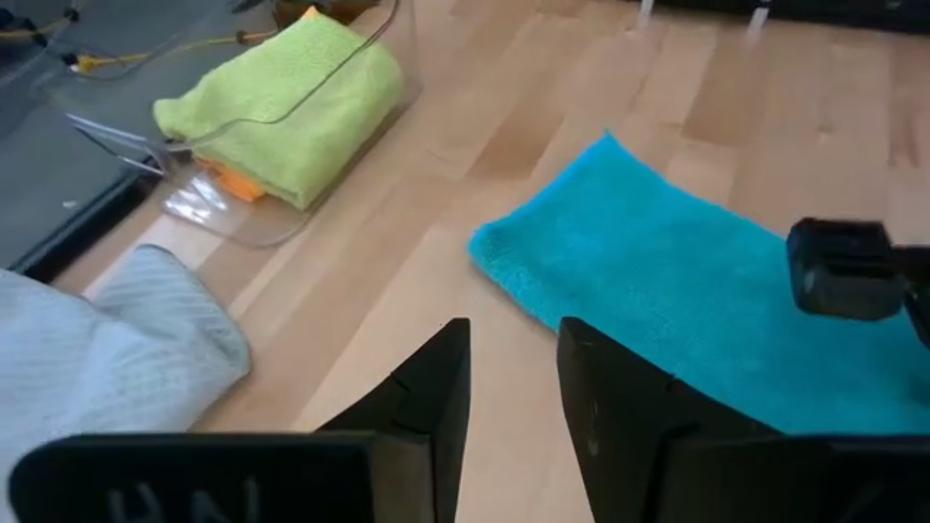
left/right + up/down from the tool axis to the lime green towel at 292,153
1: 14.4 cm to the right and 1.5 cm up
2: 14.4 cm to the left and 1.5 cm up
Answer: 2
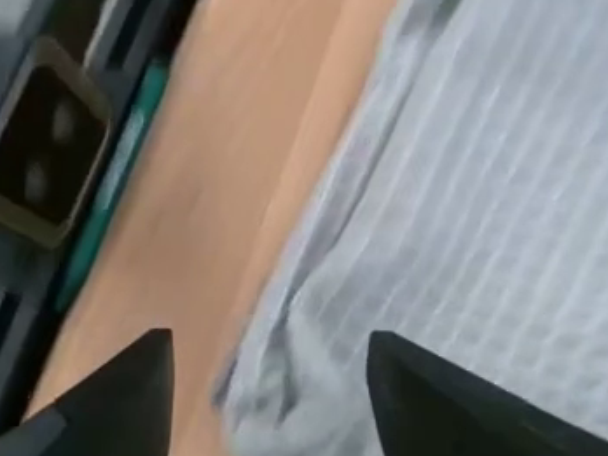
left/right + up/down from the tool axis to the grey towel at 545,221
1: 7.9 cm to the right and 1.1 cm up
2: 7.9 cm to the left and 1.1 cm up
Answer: 1
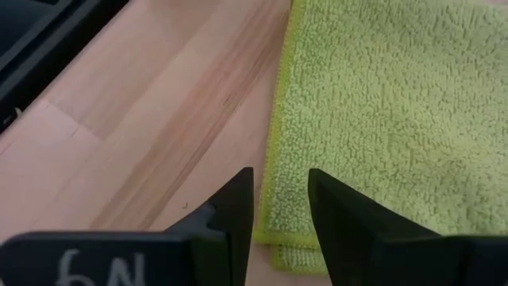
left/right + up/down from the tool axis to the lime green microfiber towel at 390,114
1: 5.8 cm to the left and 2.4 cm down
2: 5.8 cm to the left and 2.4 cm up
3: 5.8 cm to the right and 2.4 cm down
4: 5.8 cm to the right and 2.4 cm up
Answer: 4
